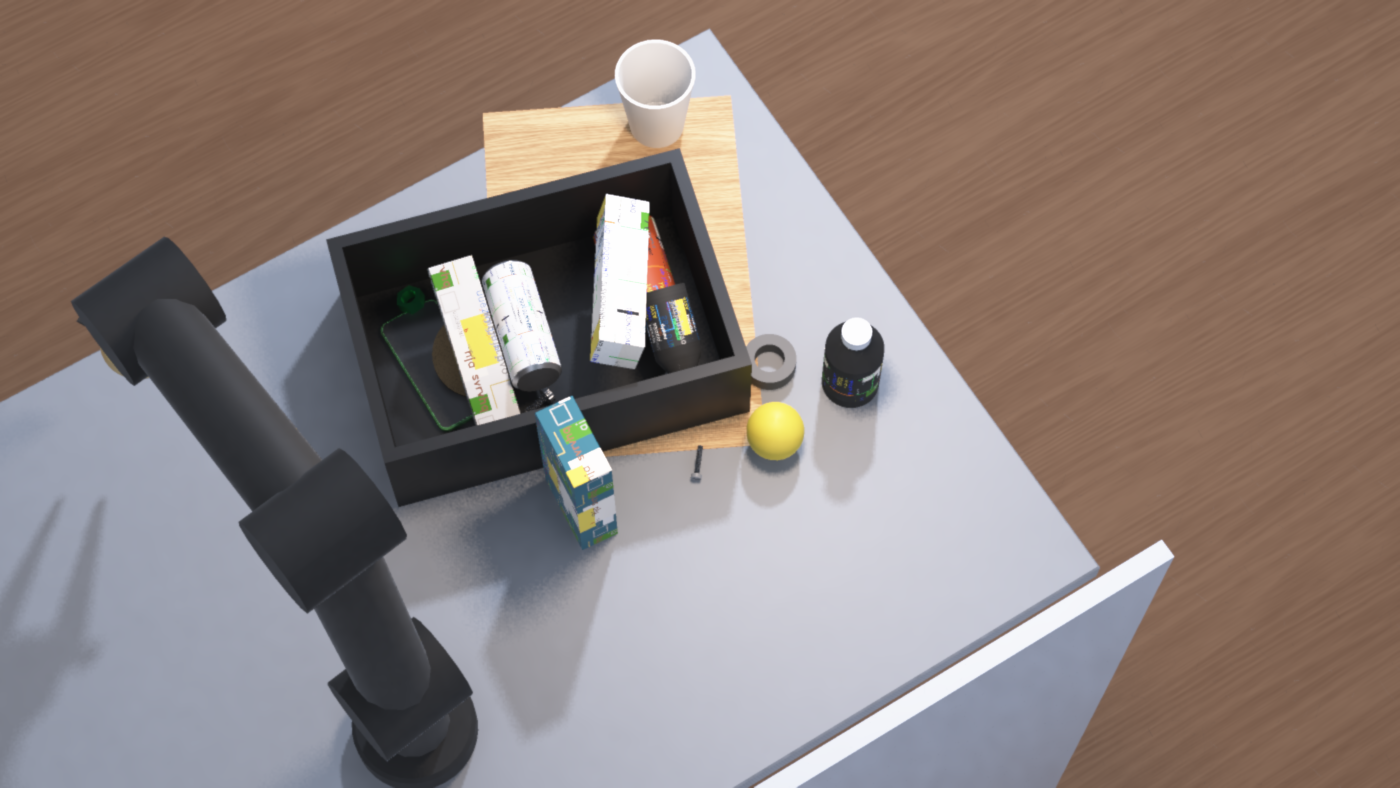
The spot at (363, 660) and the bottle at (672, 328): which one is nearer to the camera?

spot at (363, 660)

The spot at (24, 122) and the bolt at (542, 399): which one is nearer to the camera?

bolt at (542, 399)

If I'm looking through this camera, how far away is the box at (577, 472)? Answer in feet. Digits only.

7.6

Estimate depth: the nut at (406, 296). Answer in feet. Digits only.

8.5

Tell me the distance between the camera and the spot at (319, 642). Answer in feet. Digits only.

8.0

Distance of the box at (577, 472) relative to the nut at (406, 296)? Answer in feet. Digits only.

1.2

